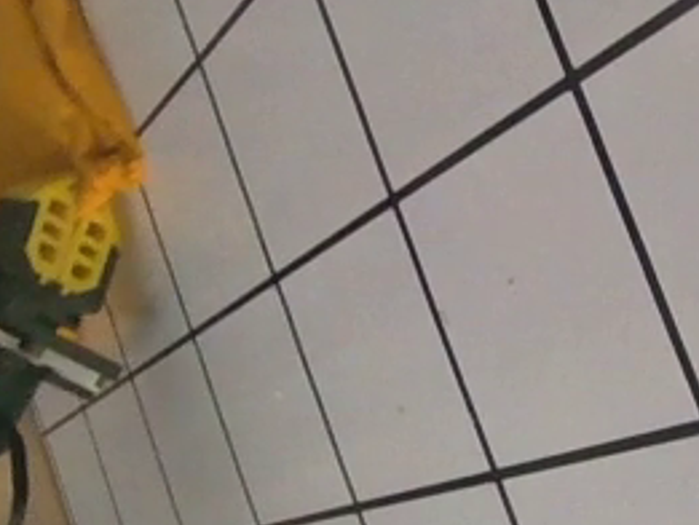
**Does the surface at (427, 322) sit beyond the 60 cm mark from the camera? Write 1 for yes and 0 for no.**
0

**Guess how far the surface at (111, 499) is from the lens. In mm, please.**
698 mm or so.

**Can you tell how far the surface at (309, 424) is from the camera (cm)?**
Depth: 45.6 cm.

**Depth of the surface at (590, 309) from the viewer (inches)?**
11.7 in or so.

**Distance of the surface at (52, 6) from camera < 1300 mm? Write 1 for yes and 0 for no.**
1

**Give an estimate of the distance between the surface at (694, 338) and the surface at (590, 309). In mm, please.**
roughly 38 mm

